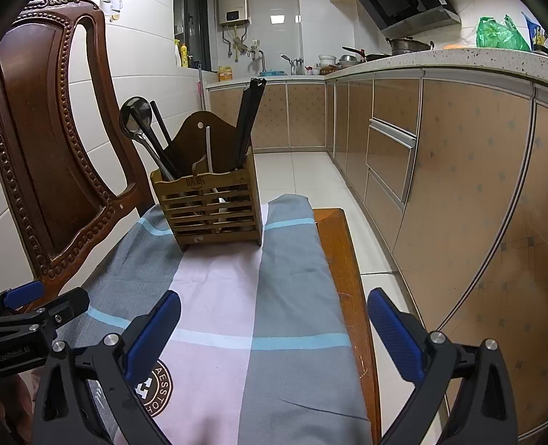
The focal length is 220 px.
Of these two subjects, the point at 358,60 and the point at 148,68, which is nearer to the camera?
the point at 148,68

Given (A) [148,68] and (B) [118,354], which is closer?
(B) [118,354]

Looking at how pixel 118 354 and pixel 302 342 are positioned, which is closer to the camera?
pixel 118 354

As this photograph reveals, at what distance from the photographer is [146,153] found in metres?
1.014

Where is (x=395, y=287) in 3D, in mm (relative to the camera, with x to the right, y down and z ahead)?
(458, 245, 731)

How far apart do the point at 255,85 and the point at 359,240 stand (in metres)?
0.929

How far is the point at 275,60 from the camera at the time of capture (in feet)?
6.696

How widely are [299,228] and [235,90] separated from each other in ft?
6.650

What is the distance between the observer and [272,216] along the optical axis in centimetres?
39.5

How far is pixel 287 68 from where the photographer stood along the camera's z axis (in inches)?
79.75

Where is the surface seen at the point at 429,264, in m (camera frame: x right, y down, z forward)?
(0.460, 0.122, 0.538)

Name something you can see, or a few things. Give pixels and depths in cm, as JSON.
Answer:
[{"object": "slatted wooden utensil holder", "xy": [210, 210], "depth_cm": 30.5}, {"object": "metal ladle", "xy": [135, 117], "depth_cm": 26.0}, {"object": "white utensil handle", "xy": [208, 148], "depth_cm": 30.1}]

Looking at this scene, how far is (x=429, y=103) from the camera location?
0.448 metres

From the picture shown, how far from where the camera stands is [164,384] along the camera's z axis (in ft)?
0.527

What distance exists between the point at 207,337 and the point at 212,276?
9.6 centimetres

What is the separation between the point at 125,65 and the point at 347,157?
4.711 ft

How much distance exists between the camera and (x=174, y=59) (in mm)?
1143

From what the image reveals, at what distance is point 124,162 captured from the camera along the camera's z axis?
1.202ft
